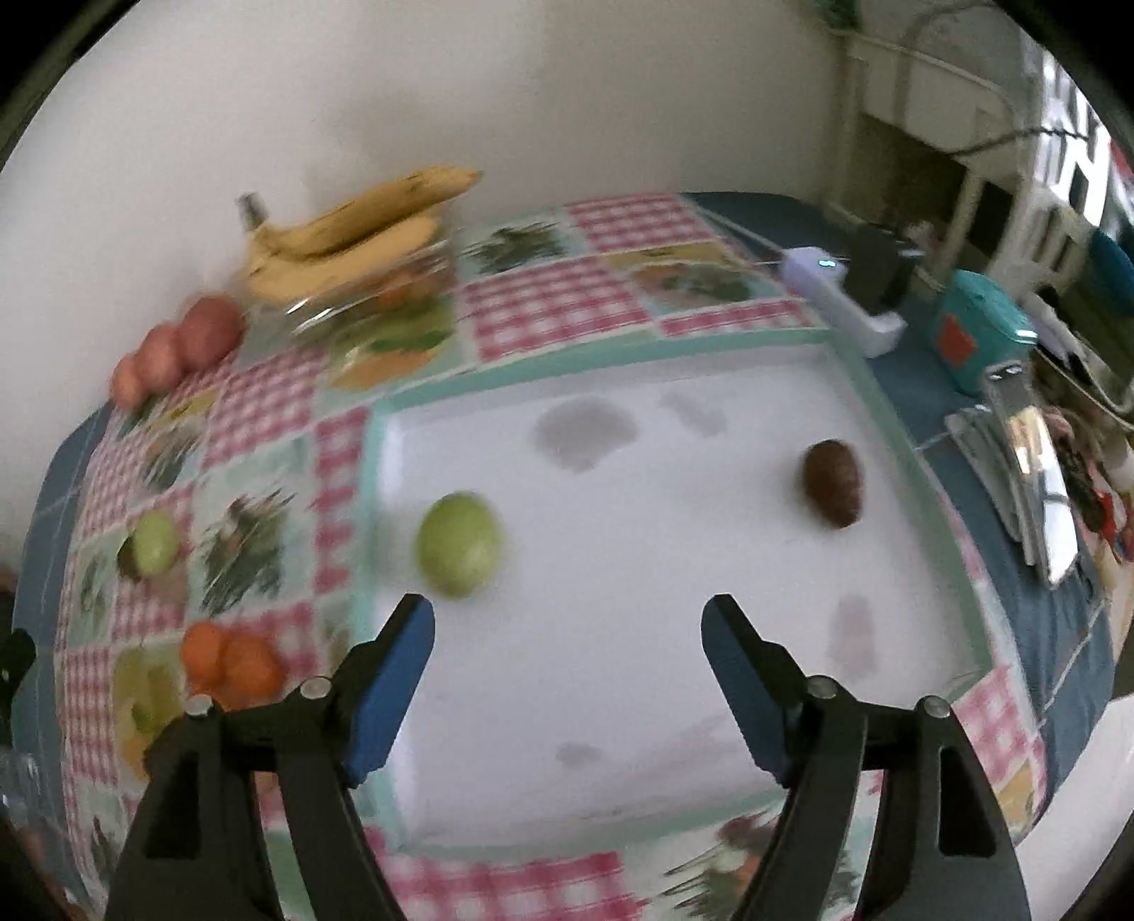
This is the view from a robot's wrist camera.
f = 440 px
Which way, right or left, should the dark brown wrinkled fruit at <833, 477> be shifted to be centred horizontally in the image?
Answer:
left
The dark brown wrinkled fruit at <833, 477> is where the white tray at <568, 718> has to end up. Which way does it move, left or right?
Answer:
right
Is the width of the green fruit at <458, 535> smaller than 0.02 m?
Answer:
No
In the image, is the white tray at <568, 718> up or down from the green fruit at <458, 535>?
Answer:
down
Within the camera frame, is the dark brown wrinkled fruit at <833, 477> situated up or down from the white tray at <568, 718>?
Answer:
up
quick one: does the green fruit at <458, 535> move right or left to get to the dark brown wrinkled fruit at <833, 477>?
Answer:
right
